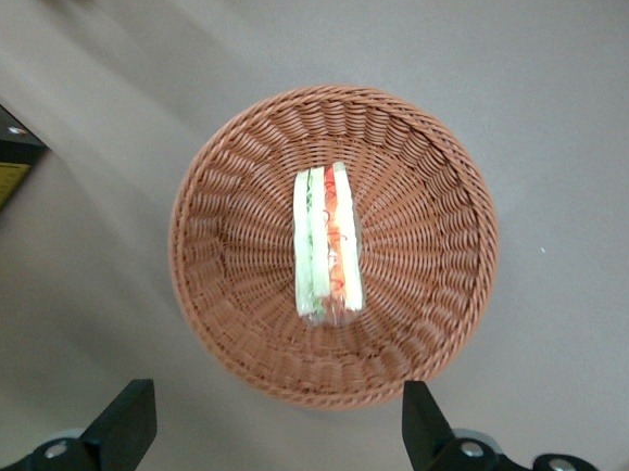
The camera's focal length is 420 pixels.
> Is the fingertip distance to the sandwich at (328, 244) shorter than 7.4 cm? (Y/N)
N
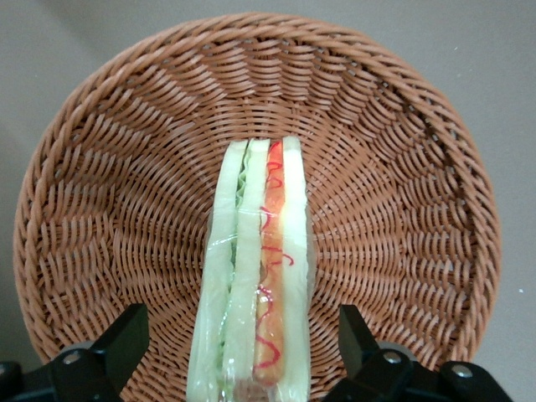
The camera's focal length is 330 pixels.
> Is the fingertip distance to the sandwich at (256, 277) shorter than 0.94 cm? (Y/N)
N
